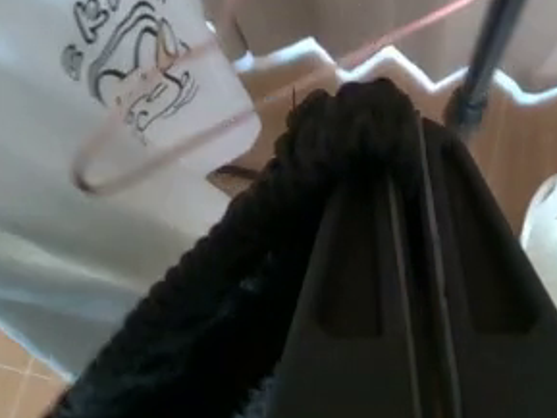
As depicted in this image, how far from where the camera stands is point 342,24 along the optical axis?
121.2 centimetres

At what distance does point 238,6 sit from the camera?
123.2 centimetres

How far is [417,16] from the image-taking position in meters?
1.131

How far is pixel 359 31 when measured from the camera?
1.240m

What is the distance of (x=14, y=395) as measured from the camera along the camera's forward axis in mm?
1345

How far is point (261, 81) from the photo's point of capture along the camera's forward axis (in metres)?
1.423
